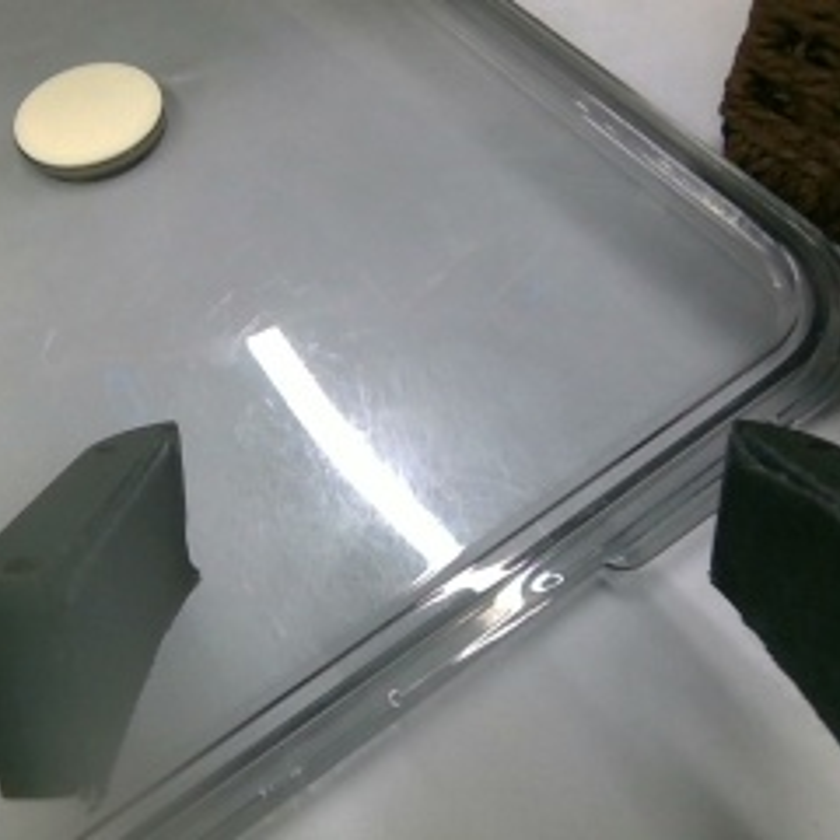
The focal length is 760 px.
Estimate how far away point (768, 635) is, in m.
0.077
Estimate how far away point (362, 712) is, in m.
0.114
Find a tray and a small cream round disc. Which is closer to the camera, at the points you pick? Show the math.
Tray: pixel (453, 302), depth ≈ 14.9 cm
Small cream round disc: pixel (89, 120), depth ≈ 17.7 cm
Comparison: 14.9 < 17.7
Answer: tray
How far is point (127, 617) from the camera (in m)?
0.079
